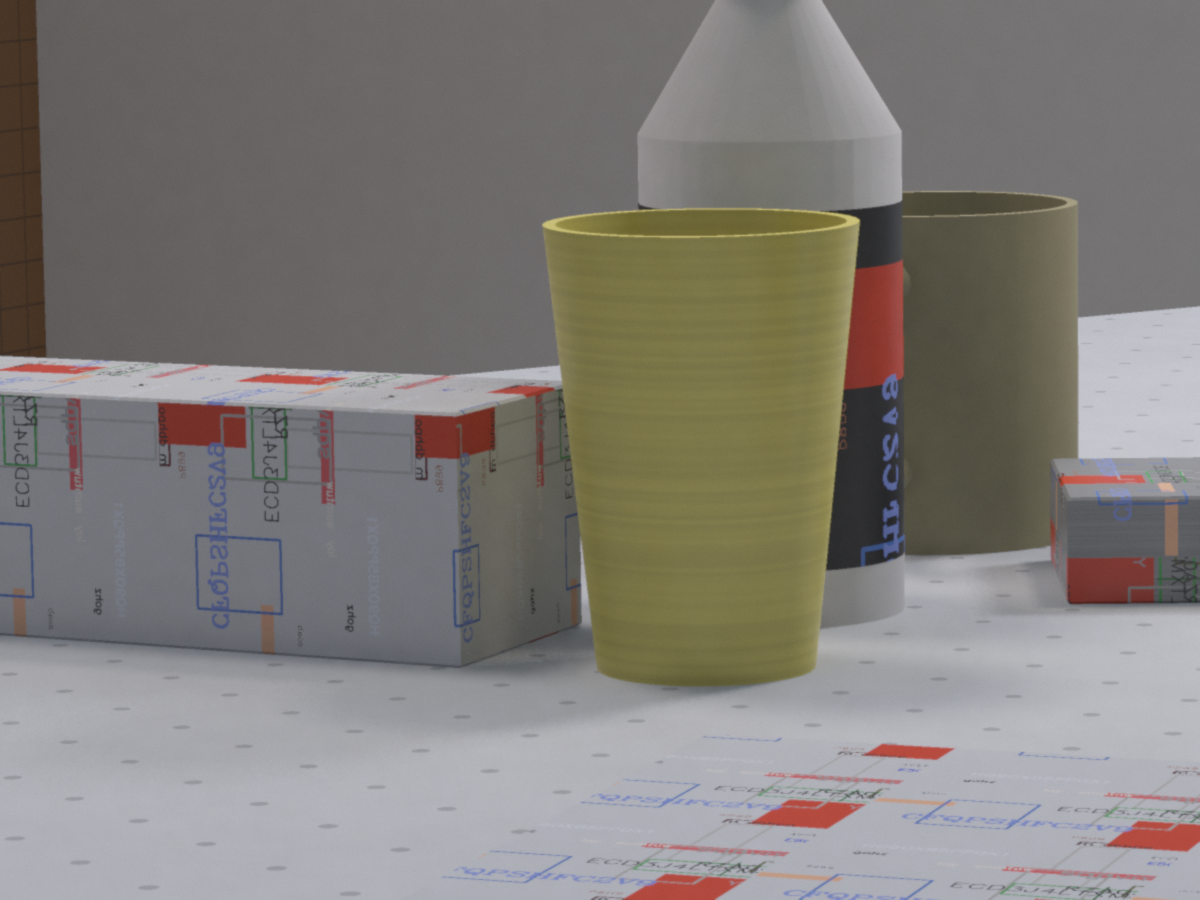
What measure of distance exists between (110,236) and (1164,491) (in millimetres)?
4427

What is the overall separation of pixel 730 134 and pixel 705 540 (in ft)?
0.418

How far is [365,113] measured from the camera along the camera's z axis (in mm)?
5549

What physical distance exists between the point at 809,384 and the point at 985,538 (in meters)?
0.219

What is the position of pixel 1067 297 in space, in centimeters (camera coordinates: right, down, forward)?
(13.4, -4.4, 147.2)

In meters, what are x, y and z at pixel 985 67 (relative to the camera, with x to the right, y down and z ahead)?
(0.387, -0.384, 5.166)

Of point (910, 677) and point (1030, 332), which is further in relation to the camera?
point (1030, 332)

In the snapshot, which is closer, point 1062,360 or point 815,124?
point 815,124

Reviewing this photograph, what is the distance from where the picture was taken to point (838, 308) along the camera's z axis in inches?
49.53

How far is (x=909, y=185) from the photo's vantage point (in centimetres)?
522.6

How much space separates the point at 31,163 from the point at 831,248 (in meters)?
4.573

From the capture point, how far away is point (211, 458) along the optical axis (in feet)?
4.307

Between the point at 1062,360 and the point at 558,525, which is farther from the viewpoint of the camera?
the point at 1062,360

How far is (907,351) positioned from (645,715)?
10.15 inches

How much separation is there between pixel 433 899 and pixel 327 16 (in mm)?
4571

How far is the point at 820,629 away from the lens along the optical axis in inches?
52.72

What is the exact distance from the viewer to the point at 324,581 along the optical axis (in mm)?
1303

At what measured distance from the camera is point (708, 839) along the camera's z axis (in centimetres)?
108.2

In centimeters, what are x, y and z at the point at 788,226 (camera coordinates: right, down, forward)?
(4.8, -5.6, 130.0)

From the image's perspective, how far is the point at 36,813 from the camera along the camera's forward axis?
1.120 m

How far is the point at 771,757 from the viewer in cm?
116.9
